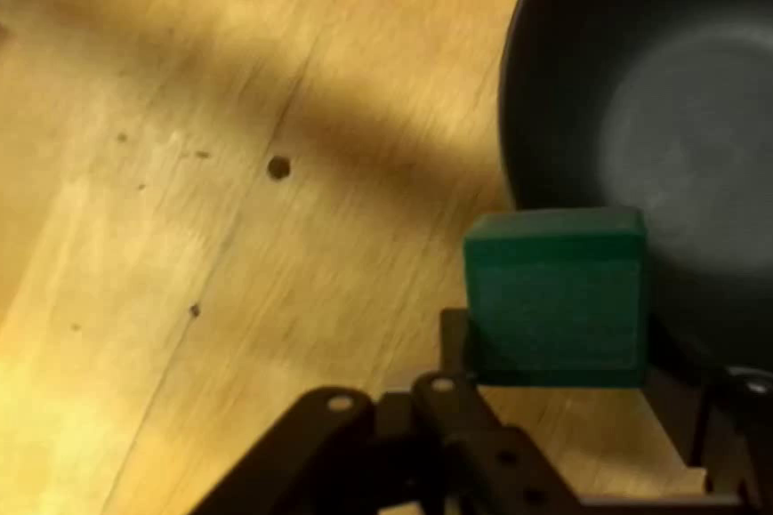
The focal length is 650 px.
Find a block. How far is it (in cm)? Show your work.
Pixel: (553, 259)
Endpoints: (469, 301), (646, 296)
Size in pixels = sqrt((646 - 469)^2 + (301 - 296)^2) = 177 px
True size: about 4.1 cm
Distance from the camera = focal length * true size / size in pixels = 650 * 4.1 / 177 = 15.1 cm
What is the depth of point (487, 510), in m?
0.086
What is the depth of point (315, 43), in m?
0.289
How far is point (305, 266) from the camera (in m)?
0.287
